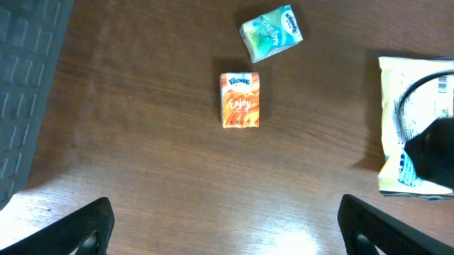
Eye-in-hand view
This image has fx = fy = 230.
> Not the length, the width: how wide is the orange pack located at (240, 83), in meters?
I'd estimate 0.050 meters.
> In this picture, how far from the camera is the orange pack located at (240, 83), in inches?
Close to 12.1 inches.
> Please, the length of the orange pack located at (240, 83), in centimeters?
7.3 centimeters, roughly.
